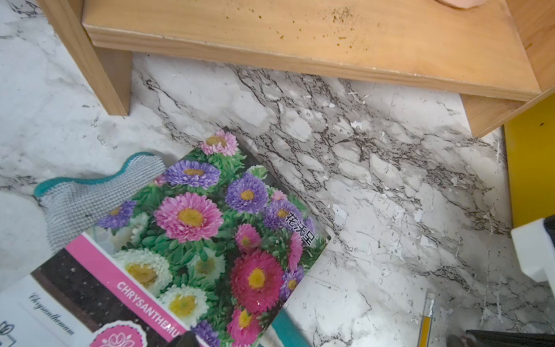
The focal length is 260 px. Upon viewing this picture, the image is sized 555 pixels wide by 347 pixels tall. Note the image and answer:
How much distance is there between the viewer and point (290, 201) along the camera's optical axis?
0.196 meters

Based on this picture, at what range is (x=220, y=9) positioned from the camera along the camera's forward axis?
16.8cm

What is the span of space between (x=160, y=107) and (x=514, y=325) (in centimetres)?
35.6

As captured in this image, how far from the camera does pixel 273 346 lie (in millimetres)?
158

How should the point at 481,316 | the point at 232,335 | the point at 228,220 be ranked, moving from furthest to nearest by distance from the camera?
the point at 481,316, the point at 228,220, the point at 232,335

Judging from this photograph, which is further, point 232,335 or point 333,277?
point 333,277

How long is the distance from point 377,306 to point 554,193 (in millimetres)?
199

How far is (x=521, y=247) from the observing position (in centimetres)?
11.6

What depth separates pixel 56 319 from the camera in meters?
0.140

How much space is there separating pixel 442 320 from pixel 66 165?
29.7 centimetres

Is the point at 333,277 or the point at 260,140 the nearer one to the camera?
the point at 333,277

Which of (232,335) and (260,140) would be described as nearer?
(232,335)

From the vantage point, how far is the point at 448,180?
25.1 cm

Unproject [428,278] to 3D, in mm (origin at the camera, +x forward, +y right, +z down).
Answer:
(208, 132, 86)

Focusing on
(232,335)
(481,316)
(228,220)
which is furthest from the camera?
(481,316)

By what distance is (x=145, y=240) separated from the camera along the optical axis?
0.163 m

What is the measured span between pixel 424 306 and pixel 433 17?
8.91 inches

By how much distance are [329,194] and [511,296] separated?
0.671 ft

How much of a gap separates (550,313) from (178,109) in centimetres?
39.1

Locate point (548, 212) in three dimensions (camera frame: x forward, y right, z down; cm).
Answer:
(21.0, 25.5, 3.3)

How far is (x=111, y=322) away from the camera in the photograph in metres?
0.144

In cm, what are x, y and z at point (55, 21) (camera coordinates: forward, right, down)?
(14.5, -9.8, -6.3)

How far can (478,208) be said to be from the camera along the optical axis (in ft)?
0.805
